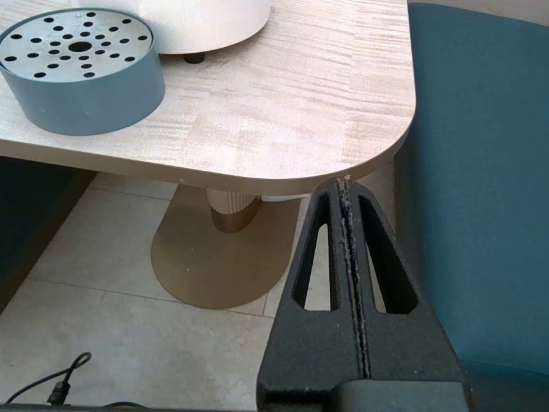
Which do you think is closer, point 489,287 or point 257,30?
point 257,30

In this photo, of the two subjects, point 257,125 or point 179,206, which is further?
point 179,206

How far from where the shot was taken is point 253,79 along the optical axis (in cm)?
39.1

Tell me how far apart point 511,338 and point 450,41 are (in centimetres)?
78.1

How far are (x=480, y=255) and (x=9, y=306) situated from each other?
106.6cm

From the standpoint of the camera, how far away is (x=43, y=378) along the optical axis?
0.899m

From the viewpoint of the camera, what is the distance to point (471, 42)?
3.221 ft

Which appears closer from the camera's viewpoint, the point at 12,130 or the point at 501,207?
the point at 12,130

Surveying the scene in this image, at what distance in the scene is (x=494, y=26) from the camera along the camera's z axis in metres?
1.033

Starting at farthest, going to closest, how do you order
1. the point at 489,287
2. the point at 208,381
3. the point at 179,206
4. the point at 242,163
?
the point at 179,206 → the point at 208,381 → the point at 489,287 → the point at 242,163

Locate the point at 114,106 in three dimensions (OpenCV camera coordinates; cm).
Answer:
(-12.6, -7.8, 32.1)

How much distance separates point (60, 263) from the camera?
3.522 ft

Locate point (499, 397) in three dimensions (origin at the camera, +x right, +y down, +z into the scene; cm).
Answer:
(33.6, 28.6, 55.9)

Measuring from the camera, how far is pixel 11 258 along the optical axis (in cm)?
96.5

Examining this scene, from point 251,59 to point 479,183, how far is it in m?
0.477

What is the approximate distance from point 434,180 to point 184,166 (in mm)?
520

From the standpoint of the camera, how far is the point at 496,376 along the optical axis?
1.688ft

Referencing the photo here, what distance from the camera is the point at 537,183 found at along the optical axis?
0.669 metres

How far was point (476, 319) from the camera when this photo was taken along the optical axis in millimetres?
517

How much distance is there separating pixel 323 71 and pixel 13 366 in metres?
0.956

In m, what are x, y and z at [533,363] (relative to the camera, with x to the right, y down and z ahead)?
(0.342, 0.209, 0.492)

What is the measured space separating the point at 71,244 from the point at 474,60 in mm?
1152

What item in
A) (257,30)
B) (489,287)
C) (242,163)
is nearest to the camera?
(242,163)
